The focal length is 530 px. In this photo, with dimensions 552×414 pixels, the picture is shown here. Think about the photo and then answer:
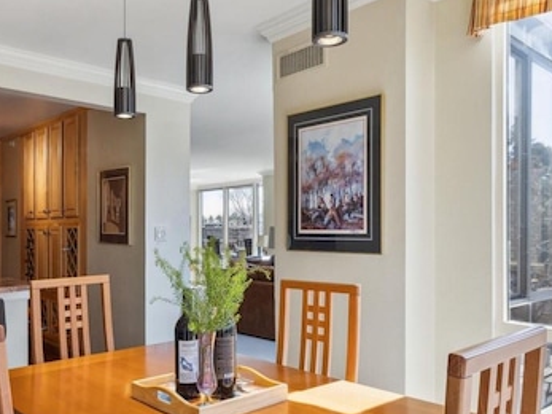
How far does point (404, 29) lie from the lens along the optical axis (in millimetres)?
2683

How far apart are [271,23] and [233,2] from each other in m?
0.33

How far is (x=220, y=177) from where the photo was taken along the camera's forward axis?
11638 mm

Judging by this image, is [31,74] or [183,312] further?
[31,74]

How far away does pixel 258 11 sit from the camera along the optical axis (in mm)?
3068

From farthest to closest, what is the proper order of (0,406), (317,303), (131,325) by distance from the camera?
(131,325) > (317,303) > (0,406)

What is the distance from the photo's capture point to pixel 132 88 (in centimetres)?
200

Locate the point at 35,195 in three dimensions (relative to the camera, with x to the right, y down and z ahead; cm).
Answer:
(-262, -13, 553)

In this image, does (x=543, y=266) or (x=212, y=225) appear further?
(x=212, y=225)

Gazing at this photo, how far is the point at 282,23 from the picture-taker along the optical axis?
3.16 meters

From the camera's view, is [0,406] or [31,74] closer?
[0,406]

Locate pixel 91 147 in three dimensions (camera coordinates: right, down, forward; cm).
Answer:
(-174, -55, 484)

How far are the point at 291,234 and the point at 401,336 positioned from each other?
87 cm

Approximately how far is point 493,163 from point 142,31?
213cm

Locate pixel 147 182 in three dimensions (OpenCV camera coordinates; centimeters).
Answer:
(-107, -20, 429)

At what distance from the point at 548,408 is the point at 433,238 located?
929mm

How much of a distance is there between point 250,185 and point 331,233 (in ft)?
29.4

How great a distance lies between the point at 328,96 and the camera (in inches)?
118

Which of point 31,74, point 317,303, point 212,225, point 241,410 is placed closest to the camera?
point 241,410

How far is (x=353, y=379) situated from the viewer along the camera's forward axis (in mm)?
1975

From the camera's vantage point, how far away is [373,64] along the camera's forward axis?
9.18 ft

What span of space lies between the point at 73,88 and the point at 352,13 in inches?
80.9

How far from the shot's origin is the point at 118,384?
170cm
